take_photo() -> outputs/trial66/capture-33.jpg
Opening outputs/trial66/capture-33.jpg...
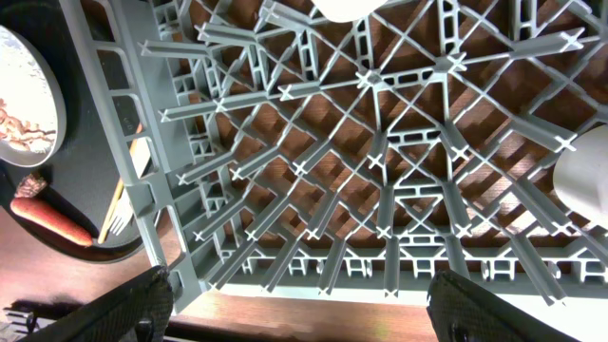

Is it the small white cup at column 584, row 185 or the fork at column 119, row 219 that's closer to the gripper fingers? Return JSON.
{"estimate": "small white cup"}

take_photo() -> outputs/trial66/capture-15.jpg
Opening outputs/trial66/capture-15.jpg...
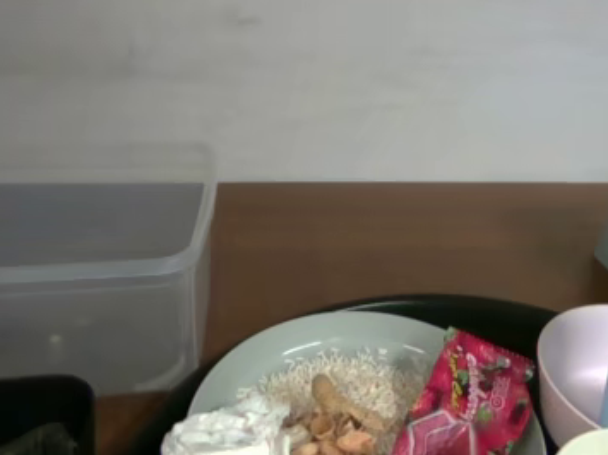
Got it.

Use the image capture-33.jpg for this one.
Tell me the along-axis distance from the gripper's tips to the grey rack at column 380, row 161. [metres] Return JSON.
{"estimate_m": 0.144}

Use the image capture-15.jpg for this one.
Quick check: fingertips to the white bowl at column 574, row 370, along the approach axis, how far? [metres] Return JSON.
{"estimate_m": 0.197}

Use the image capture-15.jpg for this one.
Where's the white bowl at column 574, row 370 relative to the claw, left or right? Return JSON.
{"estimate": "right"}

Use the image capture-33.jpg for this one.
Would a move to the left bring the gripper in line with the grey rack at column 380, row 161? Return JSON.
{"estimate": false}

